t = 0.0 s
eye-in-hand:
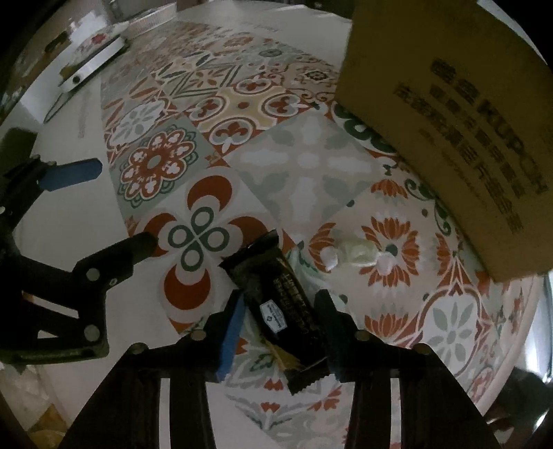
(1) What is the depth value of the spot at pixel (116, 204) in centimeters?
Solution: 14.9 centimeters
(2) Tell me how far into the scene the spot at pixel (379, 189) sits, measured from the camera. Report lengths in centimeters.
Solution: 14.6 centimeters
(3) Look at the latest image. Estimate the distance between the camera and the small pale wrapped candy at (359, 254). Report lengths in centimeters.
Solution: 12.3 centimeters
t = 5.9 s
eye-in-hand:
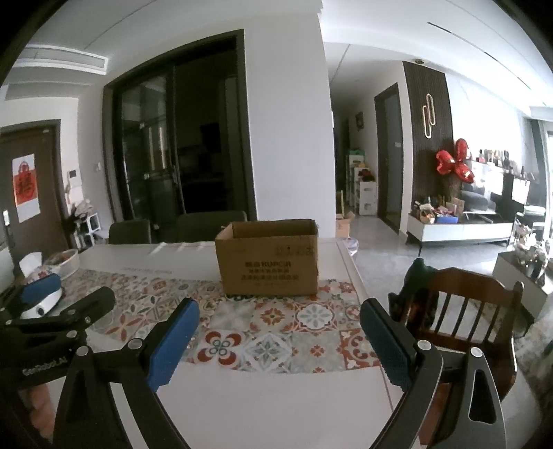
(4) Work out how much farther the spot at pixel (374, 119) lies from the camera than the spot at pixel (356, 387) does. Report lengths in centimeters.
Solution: 269.7 centimeters
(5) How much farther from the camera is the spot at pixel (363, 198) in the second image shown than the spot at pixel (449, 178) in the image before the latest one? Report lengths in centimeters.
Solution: 332.8 centimeters
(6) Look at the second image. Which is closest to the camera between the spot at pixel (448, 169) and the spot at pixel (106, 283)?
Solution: the spot at pixel (106, 283)
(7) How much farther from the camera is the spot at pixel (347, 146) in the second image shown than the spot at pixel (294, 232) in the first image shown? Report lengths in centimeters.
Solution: 398.9 centimeters
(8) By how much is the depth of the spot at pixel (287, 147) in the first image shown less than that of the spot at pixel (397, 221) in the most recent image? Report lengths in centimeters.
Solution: 261.0 centimeters
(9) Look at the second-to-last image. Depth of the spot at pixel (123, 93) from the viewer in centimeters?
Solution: 20.7 centimeters
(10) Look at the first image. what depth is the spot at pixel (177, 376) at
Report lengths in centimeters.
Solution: 5.1 centimeters
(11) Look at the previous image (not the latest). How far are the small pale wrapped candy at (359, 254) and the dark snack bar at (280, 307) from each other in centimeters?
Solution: 5.7 centimeters
